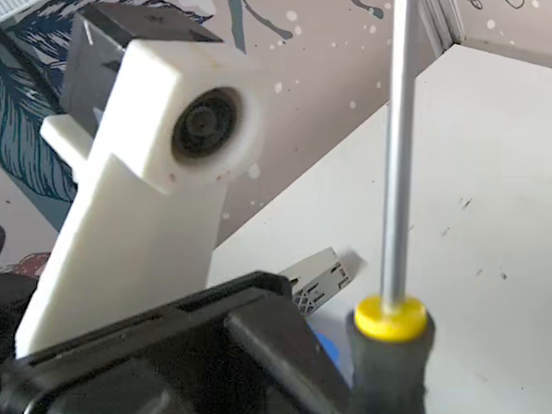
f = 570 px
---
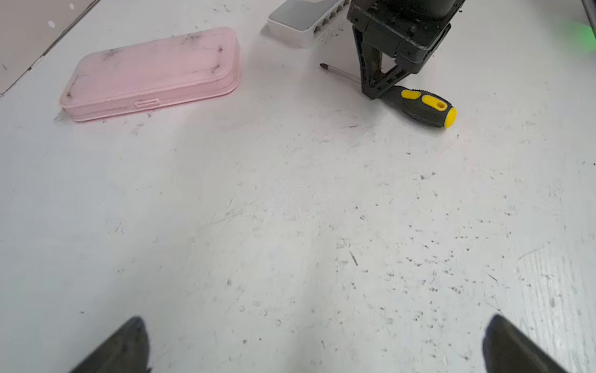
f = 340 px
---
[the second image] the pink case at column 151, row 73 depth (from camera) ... 37.3 centimetres
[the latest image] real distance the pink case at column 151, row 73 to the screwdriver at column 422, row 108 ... 29.1 centimetres
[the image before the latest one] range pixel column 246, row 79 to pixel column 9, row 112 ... 57.2 centimetres
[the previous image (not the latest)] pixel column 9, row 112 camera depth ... 66.5 centimetres
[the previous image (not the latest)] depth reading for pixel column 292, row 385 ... 15.8 centimetres
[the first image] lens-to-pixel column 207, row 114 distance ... 15.3 centimetres
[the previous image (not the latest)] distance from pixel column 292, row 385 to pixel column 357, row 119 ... 70.4 centimetres
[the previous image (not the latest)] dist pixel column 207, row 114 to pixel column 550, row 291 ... 39.1 centimetres
